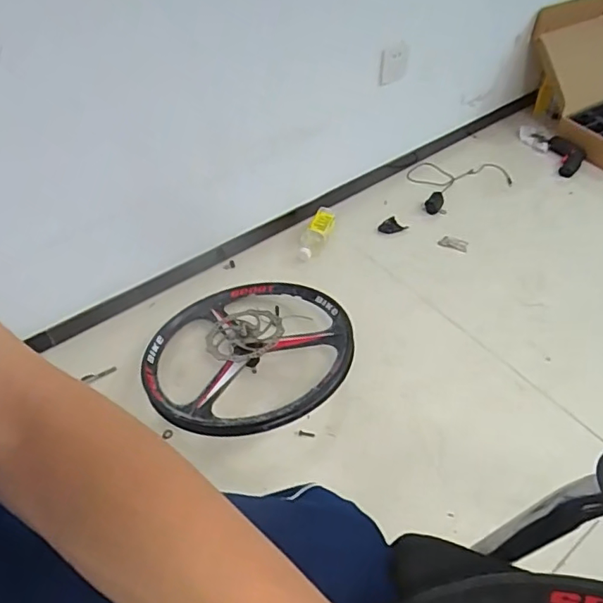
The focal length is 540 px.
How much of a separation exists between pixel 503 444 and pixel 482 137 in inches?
43.65

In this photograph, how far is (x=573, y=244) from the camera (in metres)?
1.462

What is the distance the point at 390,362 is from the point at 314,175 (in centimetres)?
52.3

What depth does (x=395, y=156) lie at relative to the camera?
1.554 meters

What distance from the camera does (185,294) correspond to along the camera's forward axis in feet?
4.107

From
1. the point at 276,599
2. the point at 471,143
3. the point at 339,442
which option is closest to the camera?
the point at 276,599

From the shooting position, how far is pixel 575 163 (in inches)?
62.36

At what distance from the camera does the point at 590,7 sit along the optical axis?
76.06 inches

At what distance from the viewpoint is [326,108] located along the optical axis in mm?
1271

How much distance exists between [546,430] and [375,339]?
0.400 m

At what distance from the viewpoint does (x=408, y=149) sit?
158.8 centimetres

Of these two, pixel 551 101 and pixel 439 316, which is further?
pixel 551 101

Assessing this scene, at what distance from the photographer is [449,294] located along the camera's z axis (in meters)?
1.234

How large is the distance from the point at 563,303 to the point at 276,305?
71.9cm

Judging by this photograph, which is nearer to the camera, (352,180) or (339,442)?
(339,442)

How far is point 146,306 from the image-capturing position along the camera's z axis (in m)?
1.239

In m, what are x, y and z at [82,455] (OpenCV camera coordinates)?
(-0.104, 0.073, 0.257)

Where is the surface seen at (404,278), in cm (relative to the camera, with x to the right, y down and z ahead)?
(23.9, -5.3, 124.8)

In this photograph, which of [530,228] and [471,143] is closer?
[530,228]

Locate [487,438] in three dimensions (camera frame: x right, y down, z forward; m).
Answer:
(0.362, 0.267, 1.053)

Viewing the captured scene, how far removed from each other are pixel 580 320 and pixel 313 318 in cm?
67.8

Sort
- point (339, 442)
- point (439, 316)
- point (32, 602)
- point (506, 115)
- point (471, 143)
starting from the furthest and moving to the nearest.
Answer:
point (506, 115)
point (471, 143)
point (439, 316)
point (339, 442)
point (32, 602)

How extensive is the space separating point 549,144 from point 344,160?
0.688 meters
